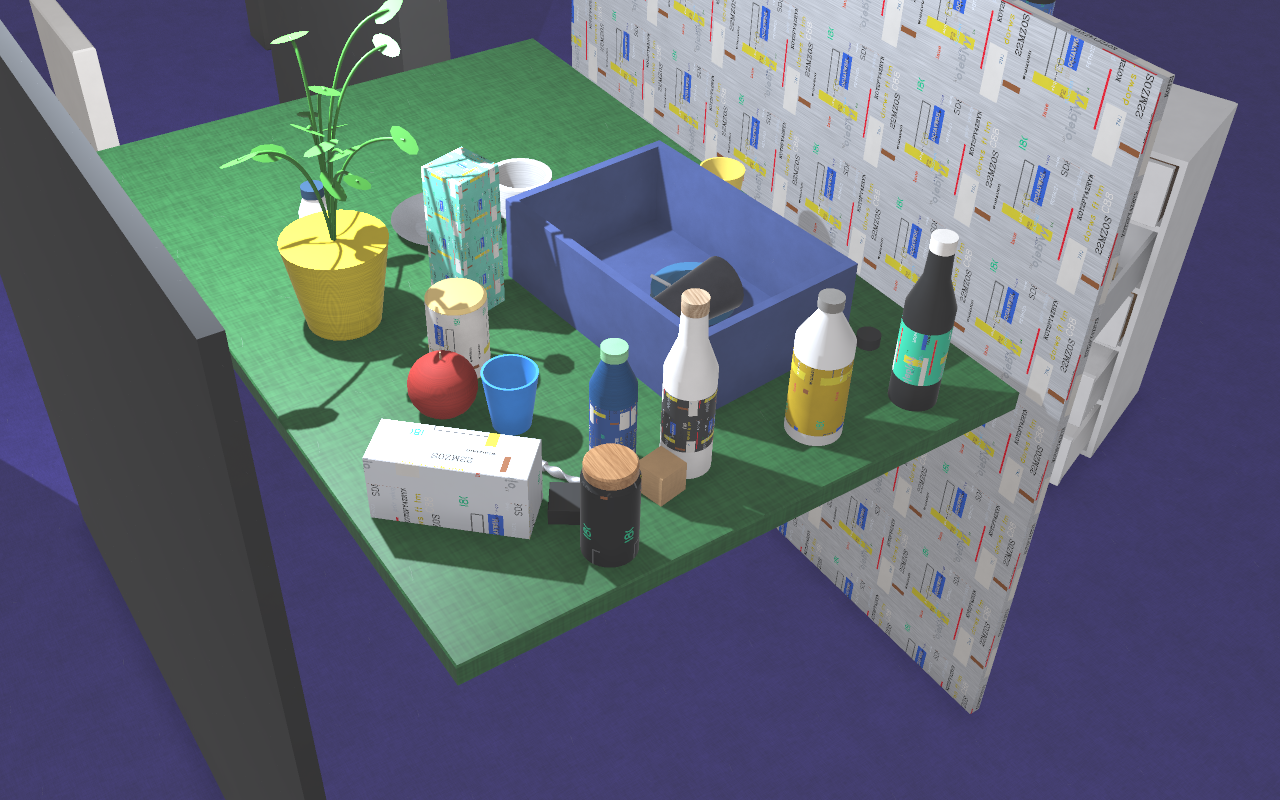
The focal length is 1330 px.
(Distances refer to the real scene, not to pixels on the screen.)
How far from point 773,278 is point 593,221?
267 mm

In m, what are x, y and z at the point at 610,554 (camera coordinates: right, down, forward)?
(-0.030, 0.160, 1.376)

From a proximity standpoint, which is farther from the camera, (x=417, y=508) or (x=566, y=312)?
(x=566, y=312)

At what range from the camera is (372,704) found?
2.105 m

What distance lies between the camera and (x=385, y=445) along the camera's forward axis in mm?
1402

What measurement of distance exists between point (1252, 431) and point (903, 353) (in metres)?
1.446

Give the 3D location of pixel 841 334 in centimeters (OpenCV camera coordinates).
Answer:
(22.2, -7.2, 146.6)

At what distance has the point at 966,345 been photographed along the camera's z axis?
1.823 meters

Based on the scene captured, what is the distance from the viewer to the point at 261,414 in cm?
263.0

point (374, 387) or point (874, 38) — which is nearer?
point (374, 387)

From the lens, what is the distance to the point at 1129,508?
2494 mm

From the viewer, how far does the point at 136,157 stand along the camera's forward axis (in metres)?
2.012

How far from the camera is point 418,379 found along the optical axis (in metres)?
1.526

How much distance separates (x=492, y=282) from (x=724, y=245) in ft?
1.063

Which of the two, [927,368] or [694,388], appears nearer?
[694,388]

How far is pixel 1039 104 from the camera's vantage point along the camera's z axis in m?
1.569

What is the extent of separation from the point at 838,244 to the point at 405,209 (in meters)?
0.636
